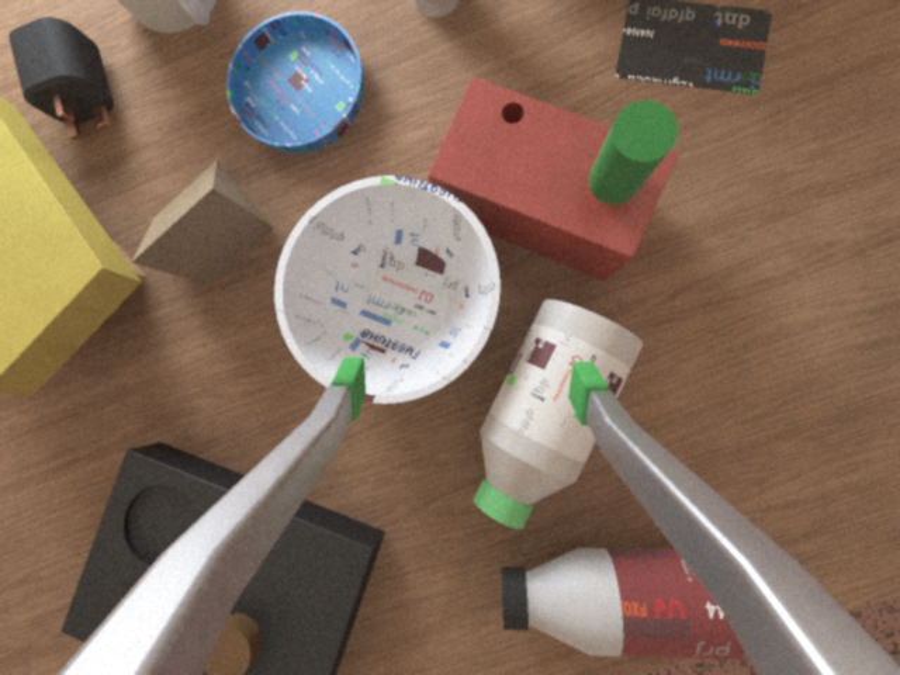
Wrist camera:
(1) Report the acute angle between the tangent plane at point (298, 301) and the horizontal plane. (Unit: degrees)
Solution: 74
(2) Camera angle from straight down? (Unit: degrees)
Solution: 7
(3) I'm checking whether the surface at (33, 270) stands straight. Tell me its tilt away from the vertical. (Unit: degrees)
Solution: 78
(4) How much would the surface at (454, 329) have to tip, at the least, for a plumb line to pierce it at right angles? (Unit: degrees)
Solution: 50
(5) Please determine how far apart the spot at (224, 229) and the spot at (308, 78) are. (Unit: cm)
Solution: 12
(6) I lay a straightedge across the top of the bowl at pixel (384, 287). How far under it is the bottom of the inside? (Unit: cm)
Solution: 5
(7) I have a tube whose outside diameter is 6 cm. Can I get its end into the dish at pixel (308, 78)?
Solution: yes
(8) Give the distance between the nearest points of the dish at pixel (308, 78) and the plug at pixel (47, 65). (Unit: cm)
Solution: 9
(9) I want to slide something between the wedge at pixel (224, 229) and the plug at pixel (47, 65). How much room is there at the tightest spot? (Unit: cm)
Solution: 7
